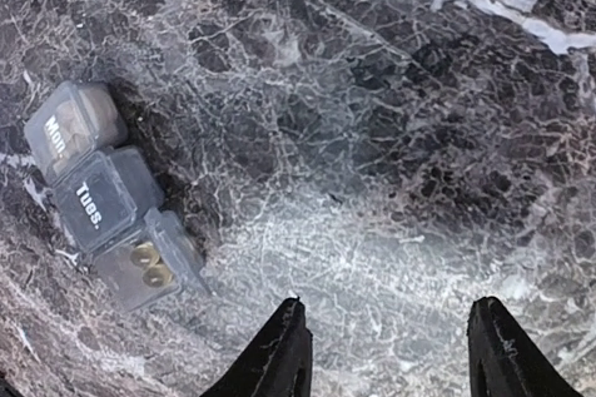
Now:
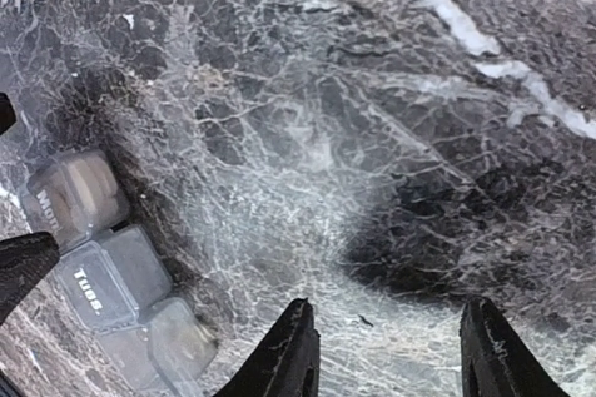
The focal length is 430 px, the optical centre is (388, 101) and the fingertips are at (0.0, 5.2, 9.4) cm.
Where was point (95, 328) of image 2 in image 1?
[93, 249]
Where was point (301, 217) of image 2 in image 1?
[276, 107]
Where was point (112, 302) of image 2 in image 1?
[111, 211]
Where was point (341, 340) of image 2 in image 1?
[315, 223]
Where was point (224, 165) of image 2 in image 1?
[212, 74]
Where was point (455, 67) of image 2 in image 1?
out of view
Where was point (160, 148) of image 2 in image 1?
[157, 71]
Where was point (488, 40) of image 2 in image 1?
out of view
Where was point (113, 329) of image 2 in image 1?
[110, 242]
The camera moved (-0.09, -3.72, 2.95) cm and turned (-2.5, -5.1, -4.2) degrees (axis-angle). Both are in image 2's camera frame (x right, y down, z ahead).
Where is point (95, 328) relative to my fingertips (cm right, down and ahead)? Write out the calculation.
Same point in image 1: (93, 249)
Lens distortion: too large to triangulate
Depth by eye ≈ 10.9 cm
Right of the camera ≈ -10.0 cm
Down from the camera ≈ 7.8 cm
Offset = (right, down, depth) − fingertips = (-10.0, 7.8, 10.9) − (0.0, 5.2, 9.4) = (-10.0, 2.6, 1.5) cm
Would the fingertips close on that exact spot? no
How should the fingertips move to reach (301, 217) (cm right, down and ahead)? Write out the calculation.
Same point in image 1: (276, 107)
Lens distortion: small
Without the rotation = (276, 107) rotated by (2.5, 5.1, 4.2) degrees = (317, 82)
Shift in y = 82 − 217 = -135 px
Pixels from centre = 82 − 101 = -19 px
Depth = (focal length × move down − pixels from centre × move ahead) ÷ shift = (430 × (-3.72) − (-19) × 2.95) ÷ (-135) = (-1599.6 − (-56.05)) ÷ (-135) = -1543.55 ÷ (-135) = 11.4 cm
Right of the camera ≈ -2.4 cm
Down from the camera ≈ 3.2 cm
Offset = (right, down, depth) − fingertips = (-2.4, 3.2, 11.4) − (0.0, 5.2, 9.4) = (-2.4, -2.0, 2.0) cm
Would the fingertips close on that exact spot? no
